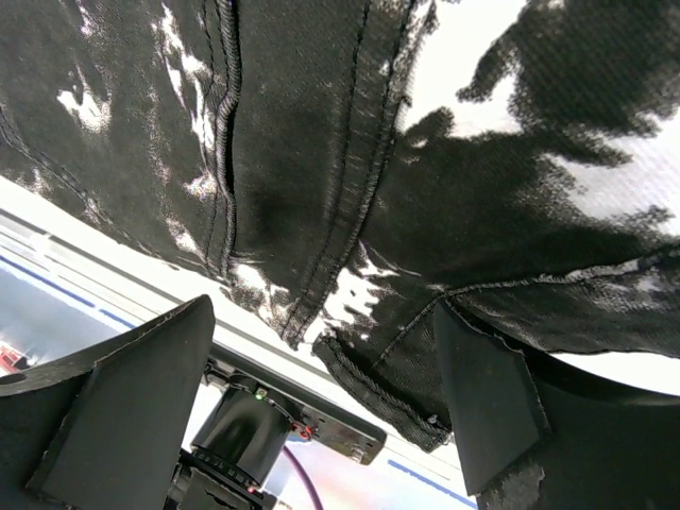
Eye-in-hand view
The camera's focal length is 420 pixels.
The point at column 291, row 323 or the point at column 271, row 442, which one's closer?
point at column 291, row 323
distance the point at column 271, row 442 and the point at column 378, row 351
Report lengths in inches. Leave out the unit.
7.0
How far does the point at column 222, row 238 lie from the point of view of this shot? Report lengths in inches. Leave out the unit.
6.4
What distance is the point at column 490, row 329 from the camera at? Report lengths in inches. Leave out the unit.
4.4
does the point at column 378, row 351 sit closer to the lens than the point at column 232, row 313 does
Yes.
What's the depth to the point at column 49, row 267? Report lengths in inches. Leave out the unit.
14.6
